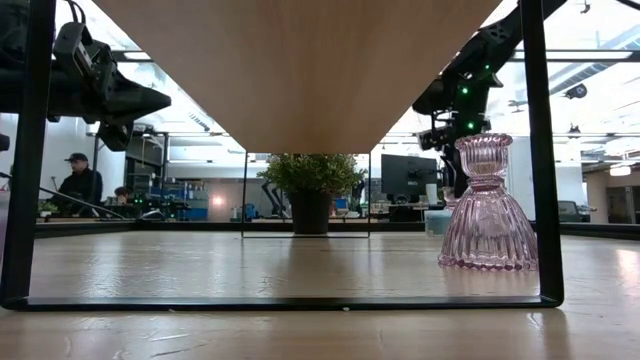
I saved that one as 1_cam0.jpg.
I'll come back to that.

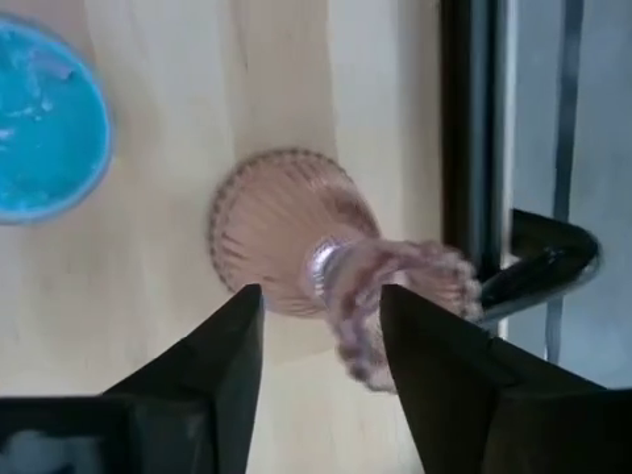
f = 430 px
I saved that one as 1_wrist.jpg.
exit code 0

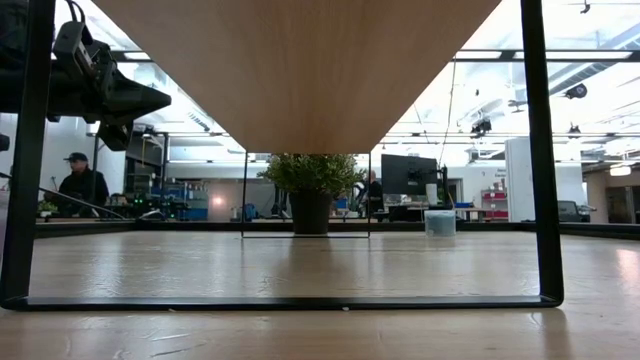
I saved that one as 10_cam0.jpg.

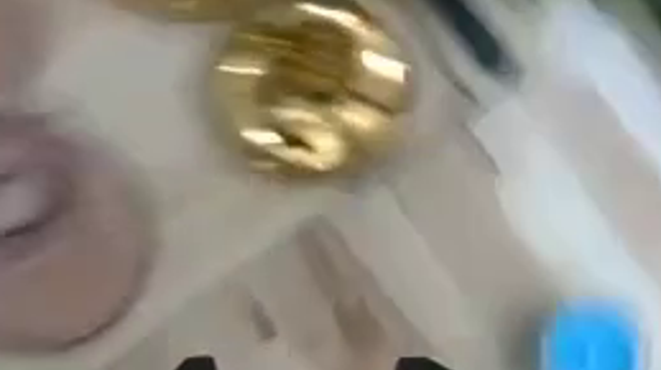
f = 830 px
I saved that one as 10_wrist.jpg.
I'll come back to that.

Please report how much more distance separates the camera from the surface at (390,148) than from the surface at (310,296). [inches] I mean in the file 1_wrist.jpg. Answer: 1.2 in
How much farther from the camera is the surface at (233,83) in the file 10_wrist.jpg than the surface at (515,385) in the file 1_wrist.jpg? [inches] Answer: 8.2 in
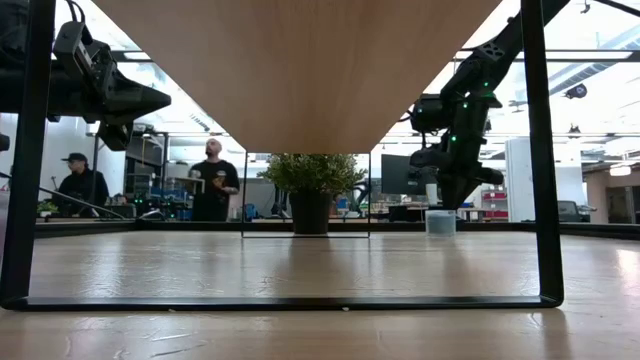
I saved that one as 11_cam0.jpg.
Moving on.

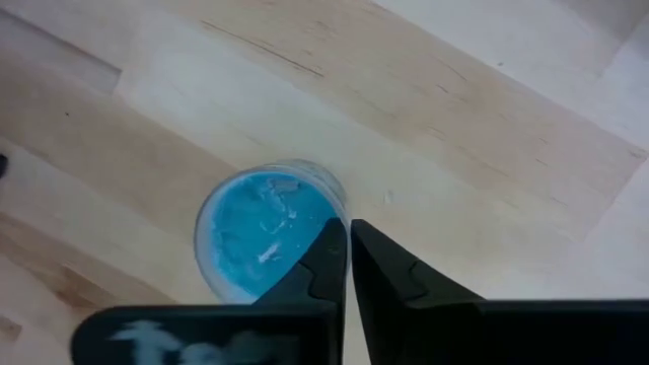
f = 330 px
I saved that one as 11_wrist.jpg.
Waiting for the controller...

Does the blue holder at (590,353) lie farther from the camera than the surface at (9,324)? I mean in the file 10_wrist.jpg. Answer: yes
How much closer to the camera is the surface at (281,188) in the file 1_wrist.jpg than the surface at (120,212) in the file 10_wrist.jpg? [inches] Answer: 3.4 in
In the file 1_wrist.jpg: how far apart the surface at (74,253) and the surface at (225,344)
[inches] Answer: 4.4 in
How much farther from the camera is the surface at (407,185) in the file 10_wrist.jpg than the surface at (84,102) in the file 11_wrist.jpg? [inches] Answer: 11.3 in
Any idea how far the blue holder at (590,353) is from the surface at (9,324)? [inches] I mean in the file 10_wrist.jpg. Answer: 10.8 in
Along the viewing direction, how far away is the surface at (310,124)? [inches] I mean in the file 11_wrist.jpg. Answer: 5.6 in
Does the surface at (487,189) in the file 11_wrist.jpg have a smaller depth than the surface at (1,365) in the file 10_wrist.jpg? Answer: yes
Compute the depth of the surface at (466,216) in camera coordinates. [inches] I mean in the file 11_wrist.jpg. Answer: 5.5 in
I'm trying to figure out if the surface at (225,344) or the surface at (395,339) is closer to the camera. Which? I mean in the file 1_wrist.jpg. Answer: the surface at (225,344)
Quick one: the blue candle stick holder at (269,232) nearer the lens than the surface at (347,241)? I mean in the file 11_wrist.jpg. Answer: no
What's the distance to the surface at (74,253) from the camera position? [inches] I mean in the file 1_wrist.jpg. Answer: 6.0 in
